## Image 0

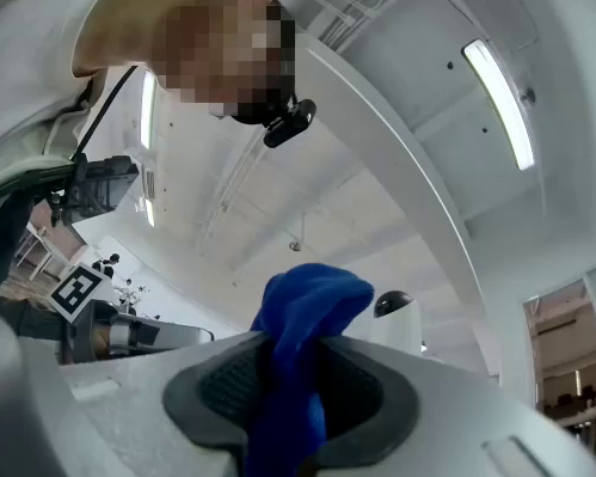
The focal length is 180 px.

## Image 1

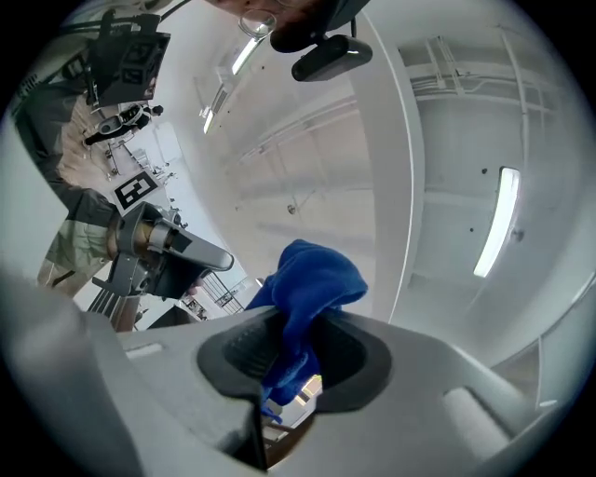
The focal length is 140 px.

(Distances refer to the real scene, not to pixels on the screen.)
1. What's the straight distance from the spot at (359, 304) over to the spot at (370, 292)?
68.7 cm
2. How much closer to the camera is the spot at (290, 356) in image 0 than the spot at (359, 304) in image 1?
345.8 cm
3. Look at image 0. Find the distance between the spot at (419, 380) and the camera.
5.3 cm
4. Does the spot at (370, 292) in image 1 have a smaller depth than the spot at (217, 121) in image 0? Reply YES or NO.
NO
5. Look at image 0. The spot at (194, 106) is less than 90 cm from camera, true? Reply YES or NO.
NO
